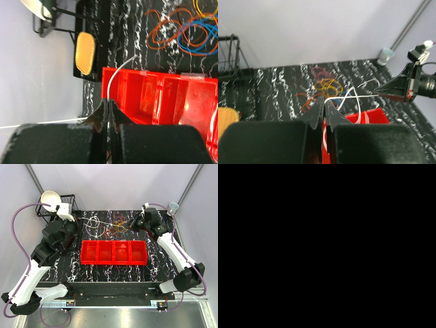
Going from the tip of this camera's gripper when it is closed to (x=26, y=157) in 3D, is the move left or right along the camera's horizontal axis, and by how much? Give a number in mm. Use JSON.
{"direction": "left", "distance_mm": 17}

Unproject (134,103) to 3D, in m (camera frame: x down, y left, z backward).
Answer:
(0.067, -0.083, -0.454)

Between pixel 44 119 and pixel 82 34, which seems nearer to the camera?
pixel 82 34

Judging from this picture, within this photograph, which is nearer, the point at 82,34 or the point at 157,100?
the point at 157,100

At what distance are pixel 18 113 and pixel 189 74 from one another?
2.526ft

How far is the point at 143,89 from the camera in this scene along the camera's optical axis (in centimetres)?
45.6

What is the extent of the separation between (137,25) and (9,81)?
634 millimetres

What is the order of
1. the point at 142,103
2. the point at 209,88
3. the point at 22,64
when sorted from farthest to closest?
the point at 22,64
the point at 142,103
the point at 209,88

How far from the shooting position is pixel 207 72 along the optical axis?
31.4 centimetres

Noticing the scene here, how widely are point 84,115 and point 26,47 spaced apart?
47.5cm

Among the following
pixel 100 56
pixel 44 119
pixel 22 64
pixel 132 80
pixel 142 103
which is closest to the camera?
pixel 132 80

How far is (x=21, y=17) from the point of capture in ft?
2.04

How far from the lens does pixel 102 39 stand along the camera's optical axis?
1.781 ft

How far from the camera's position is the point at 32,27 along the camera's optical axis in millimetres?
652

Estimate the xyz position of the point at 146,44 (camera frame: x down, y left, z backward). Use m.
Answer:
(-0.128, -0.120, -0.445)

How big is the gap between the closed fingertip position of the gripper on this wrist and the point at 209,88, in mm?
285

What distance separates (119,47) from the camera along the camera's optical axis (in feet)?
1.78

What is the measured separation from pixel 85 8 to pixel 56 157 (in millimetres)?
842

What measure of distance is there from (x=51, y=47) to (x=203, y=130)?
0.74 metres

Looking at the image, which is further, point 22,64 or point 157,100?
point 22,64

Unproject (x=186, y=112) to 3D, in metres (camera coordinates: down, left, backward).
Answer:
(0.077, -0.203, -0.354)

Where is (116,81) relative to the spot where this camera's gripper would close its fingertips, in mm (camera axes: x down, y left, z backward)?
(-26, -26, -393)

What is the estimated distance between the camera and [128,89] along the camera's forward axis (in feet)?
1.39

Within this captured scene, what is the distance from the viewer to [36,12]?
57.8cm

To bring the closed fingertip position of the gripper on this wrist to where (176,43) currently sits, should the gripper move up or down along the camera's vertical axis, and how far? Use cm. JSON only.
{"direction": "up", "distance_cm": 12.9}

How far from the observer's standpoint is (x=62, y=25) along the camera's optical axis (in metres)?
0.71

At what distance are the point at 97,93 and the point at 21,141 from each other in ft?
2.16
